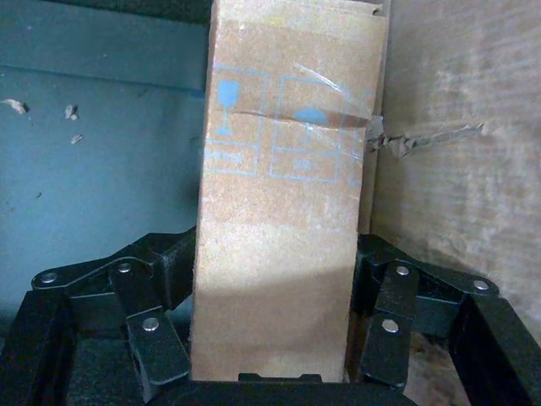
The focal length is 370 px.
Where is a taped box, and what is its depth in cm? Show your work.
Position in the image: (296, 50)
Edges: (201, 184), (358, 196)
Size in the image = √((358 - 201)² + (196 - 184)²) = 157 px
Actual size ≈ 5.1 cm
Distance from the camera = focal length · actual size / size in the image = 370 · 5.1 / 157 = 12.0 cm
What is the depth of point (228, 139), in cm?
11.5
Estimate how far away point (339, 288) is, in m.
0.120
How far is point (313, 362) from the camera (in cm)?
11.9
